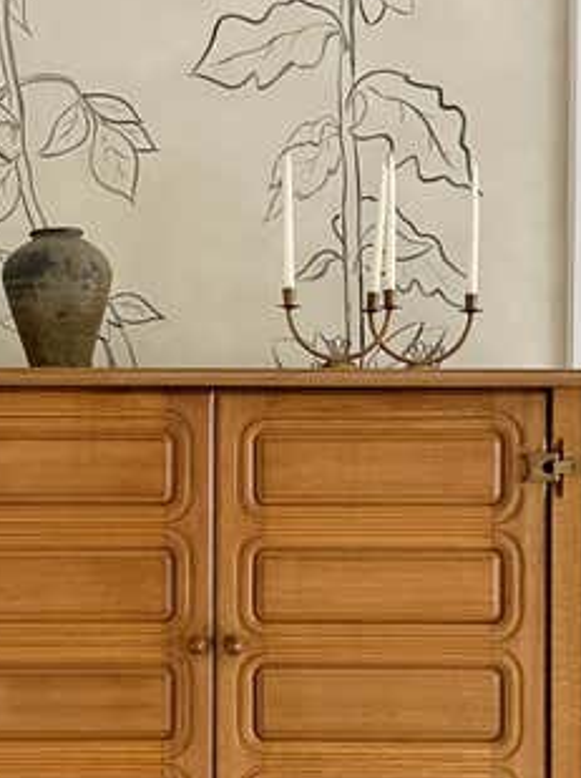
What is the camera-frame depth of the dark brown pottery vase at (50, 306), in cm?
234.0
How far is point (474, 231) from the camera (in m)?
2.492
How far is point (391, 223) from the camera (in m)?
2.396
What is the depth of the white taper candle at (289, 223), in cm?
237.9
